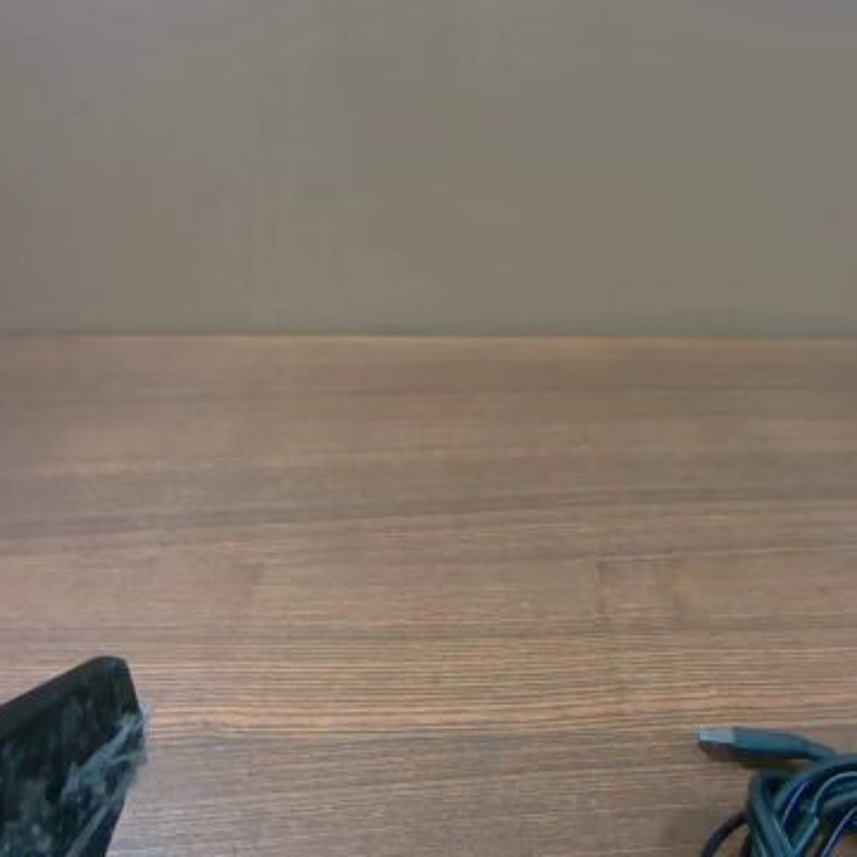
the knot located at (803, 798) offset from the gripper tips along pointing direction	110 millimeters
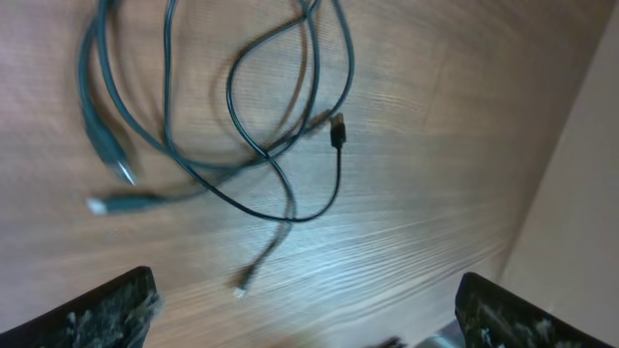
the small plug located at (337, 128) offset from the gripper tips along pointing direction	191 millimeters
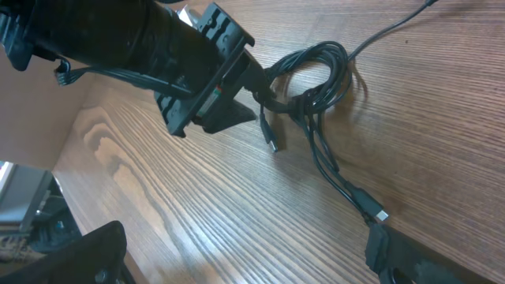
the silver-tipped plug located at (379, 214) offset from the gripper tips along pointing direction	101 millimeters
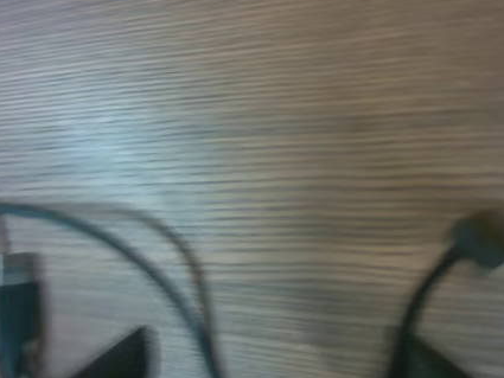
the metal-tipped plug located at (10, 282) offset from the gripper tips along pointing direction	66 millimeters
